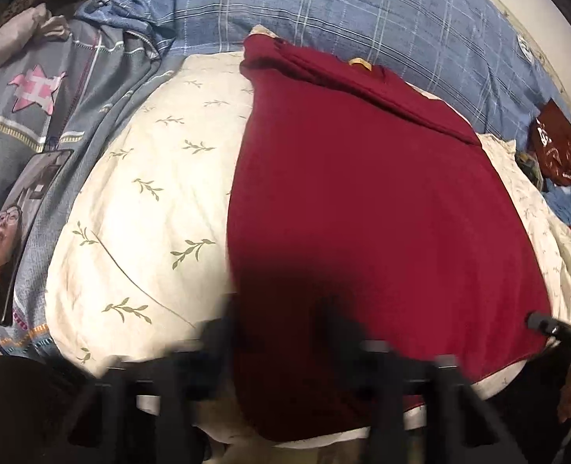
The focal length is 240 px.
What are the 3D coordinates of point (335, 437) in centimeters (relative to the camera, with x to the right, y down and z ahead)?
(2.4, 9.2, 8.0)

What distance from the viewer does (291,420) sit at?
81 millimetres

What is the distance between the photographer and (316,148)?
157 mm

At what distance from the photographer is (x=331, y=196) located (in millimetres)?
136

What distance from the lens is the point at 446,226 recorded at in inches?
5.83

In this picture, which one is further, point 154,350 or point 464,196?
point 464,196

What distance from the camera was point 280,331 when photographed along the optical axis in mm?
97

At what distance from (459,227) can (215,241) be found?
0.552ft

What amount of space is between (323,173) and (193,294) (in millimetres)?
100

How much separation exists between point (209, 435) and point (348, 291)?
9.5 centimetres

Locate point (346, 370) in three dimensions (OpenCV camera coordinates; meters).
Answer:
(0.020, 0.045, 0.068)

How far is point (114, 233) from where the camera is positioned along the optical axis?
0.099m

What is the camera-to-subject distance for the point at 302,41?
331mm

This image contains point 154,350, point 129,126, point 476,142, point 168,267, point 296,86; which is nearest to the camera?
point 154,350

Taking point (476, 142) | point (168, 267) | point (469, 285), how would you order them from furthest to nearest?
point (476, 142) → point (469, 285) → point (168, 267)

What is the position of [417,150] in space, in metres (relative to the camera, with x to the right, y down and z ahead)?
(0.122, -0.076, 0.195)

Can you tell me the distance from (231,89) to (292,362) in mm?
230

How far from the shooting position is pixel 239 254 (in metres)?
0.111

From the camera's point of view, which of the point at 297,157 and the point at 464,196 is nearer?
the point at 297,157

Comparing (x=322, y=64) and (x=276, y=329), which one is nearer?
(x=276, y=329)

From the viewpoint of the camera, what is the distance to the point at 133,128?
154mm

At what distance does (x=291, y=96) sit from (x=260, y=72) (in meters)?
0.055

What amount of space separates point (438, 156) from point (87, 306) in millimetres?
292
